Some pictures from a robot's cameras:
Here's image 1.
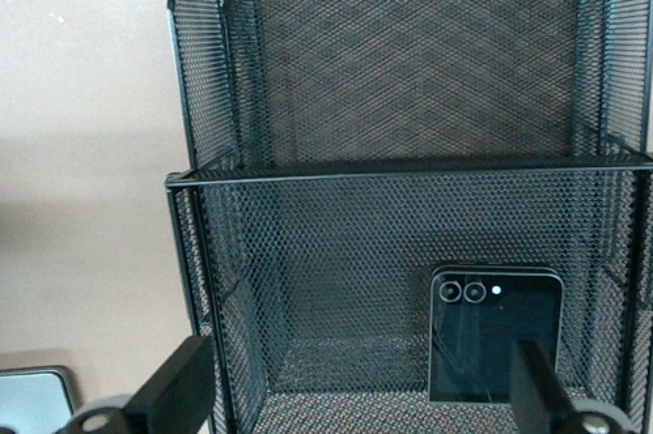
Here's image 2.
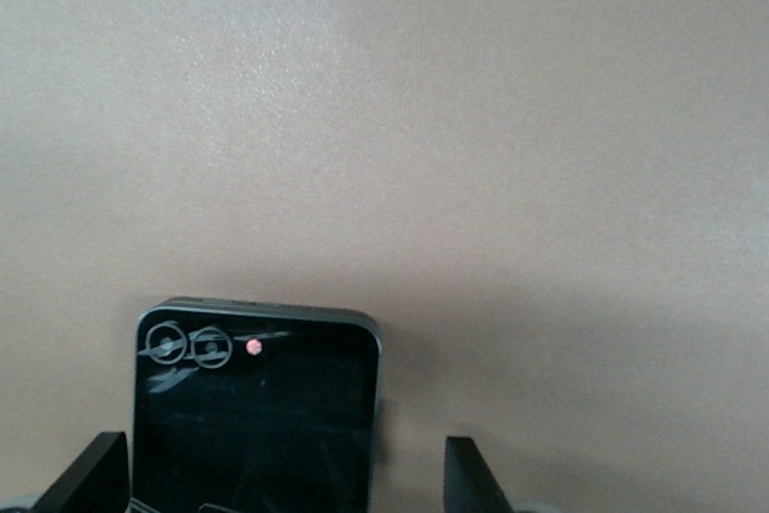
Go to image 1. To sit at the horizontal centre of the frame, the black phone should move left.
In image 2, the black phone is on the left.
